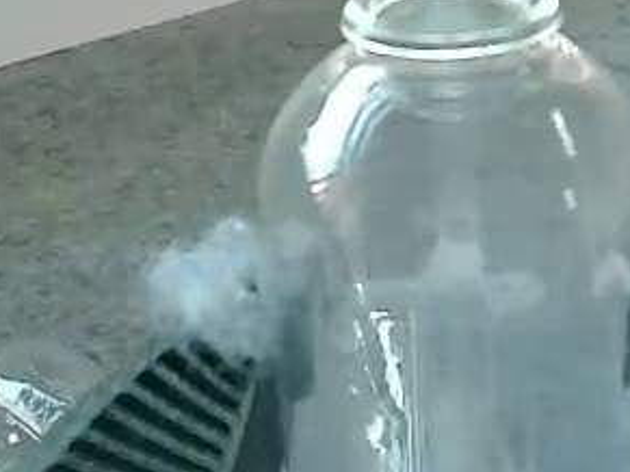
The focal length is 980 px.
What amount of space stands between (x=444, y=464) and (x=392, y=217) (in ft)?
0.099

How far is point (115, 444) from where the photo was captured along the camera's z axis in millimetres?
101

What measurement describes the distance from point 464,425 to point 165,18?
1.555 ft

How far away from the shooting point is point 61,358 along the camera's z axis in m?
0.333

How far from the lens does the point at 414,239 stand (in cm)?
11.0

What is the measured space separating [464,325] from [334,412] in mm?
19

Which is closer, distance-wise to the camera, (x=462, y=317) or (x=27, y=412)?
(x=462, y=317)

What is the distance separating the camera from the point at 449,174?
0.349 ft

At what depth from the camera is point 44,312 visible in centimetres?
35.2

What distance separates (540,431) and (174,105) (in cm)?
38.6

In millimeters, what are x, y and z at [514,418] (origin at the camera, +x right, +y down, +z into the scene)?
(23, 21, 113)

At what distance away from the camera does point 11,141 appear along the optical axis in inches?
17.56

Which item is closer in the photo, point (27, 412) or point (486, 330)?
point (486, 330)

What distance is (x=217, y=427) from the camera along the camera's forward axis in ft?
0.351

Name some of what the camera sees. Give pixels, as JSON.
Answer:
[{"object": "upright clear bottle", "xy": [462, 325]}]

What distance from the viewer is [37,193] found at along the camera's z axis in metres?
0.412

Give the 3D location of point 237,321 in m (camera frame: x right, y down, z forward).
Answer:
(-0.009, 0.010, 0.118)
